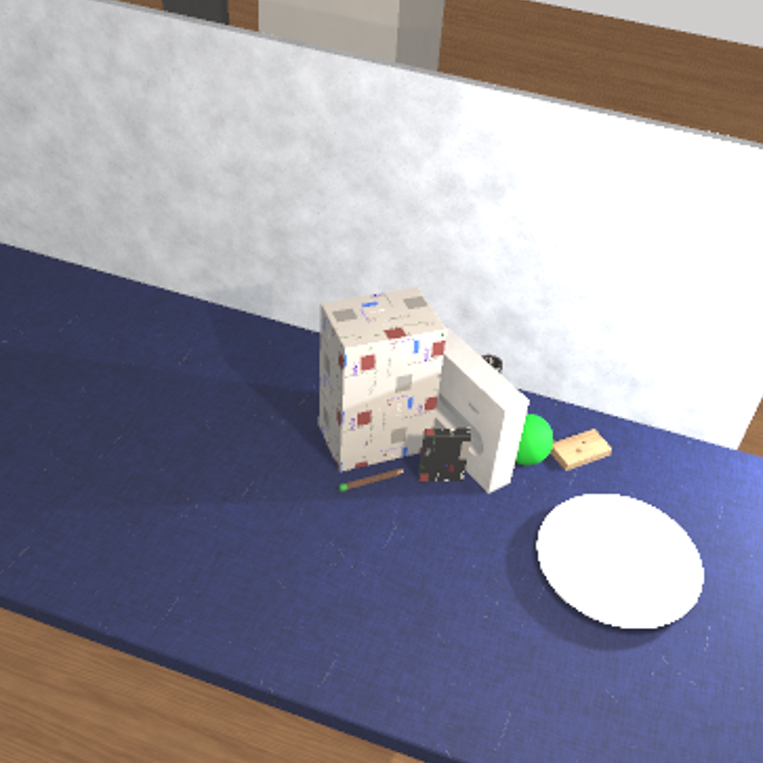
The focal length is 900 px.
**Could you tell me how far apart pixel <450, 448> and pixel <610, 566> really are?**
0.240 m

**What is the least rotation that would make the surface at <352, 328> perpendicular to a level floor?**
90°

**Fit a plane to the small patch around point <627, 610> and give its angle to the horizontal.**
18°

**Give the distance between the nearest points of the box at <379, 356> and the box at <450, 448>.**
0.035 m

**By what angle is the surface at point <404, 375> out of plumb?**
0°

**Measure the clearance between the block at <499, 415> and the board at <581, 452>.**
0.080 m

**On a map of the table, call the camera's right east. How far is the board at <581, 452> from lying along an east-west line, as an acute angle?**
26°

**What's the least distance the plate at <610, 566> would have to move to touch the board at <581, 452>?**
0.059 m

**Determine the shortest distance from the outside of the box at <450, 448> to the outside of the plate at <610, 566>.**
0.120 m

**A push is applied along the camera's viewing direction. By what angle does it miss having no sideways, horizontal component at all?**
48°

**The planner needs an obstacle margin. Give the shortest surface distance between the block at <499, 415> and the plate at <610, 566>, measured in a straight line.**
0.074 m

